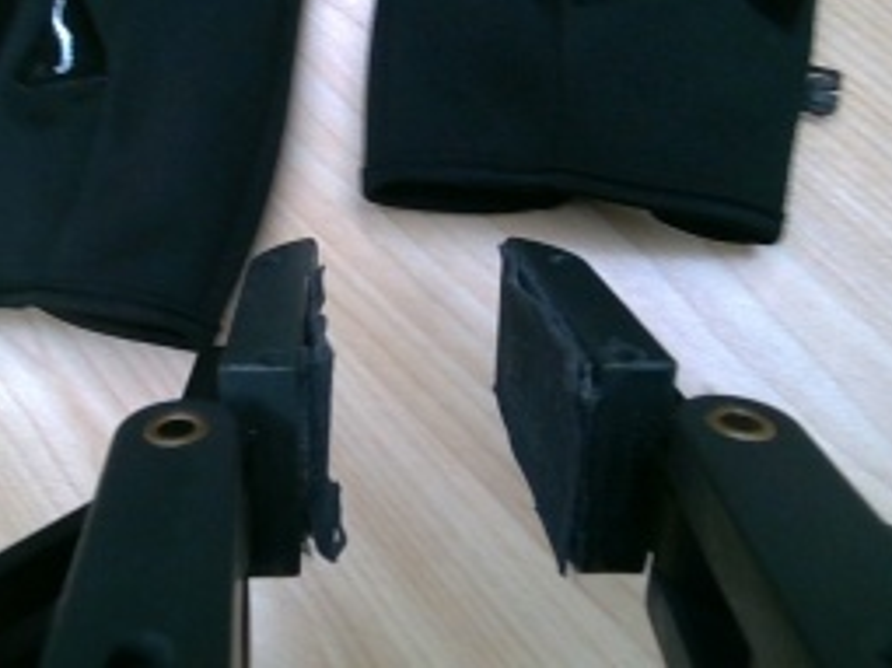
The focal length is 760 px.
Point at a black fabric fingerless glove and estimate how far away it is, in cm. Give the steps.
Pixel: (589, 43)
Opposite edges: (380, 0), (809, 38)
Apparent span = √((809 - 380)² + (38 - 0)²) = 431 px
Physical span ≈ 9.7 cm
Distance from the camera = focal length × physical span / apparent span = 760 × 9.7 / 431 = 17.1 cm
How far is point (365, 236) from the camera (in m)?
0.174
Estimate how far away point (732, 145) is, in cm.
16.0
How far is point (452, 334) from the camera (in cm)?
16.7
